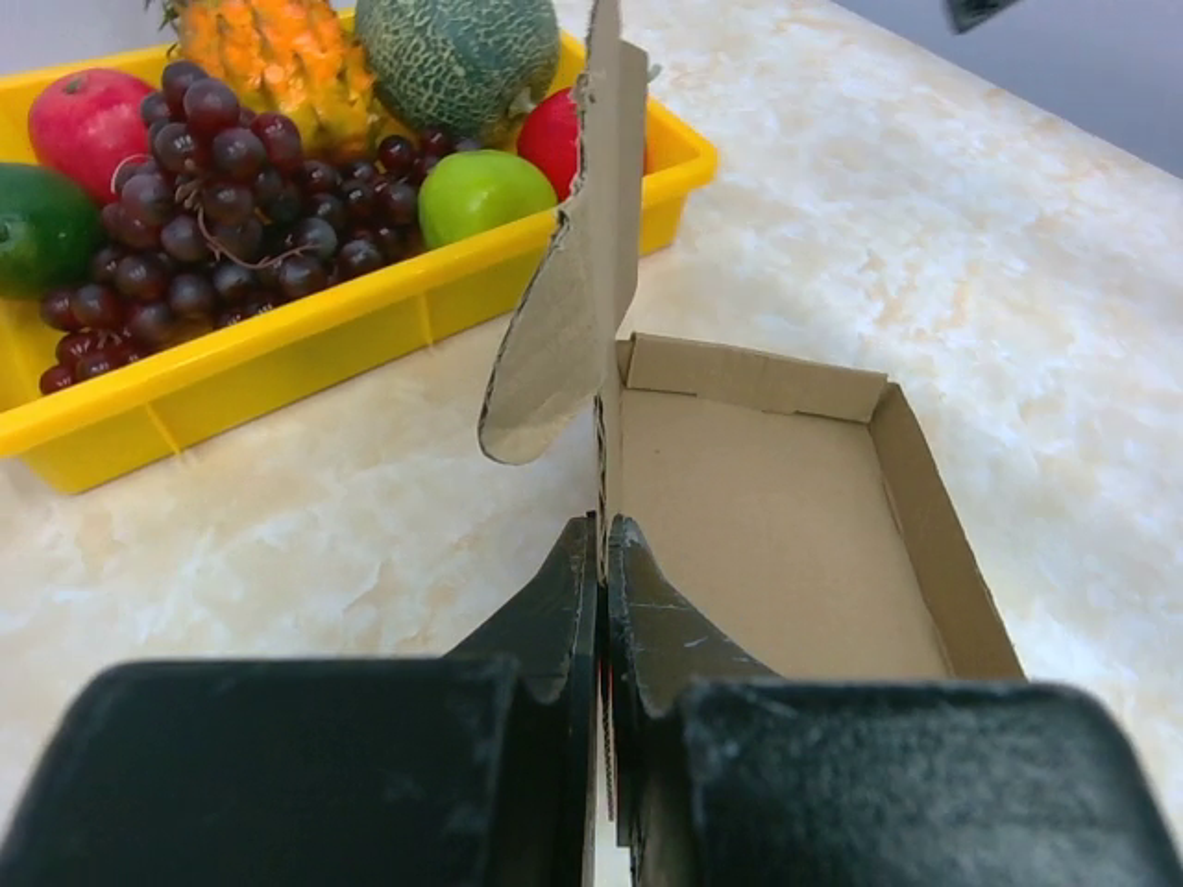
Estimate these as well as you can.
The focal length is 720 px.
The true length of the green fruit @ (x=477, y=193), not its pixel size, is 6.3 centimetres.
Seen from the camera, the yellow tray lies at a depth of 28.2 centimetres.
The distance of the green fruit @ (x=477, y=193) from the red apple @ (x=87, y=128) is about 19.7 centimetres.
